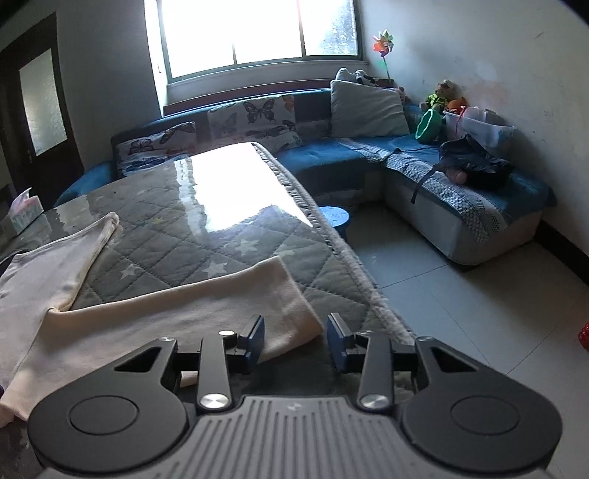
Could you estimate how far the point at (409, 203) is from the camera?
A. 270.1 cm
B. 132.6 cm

B

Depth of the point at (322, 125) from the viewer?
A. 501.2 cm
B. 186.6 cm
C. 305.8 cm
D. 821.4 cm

B

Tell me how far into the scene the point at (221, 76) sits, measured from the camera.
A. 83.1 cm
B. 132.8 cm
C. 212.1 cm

C

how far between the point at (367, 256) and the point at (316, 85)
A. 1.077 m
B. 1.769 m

B

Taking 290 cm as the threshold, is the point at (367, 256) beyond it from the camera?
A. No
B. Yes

A

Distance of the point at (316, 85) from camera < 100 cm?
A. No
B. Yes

A

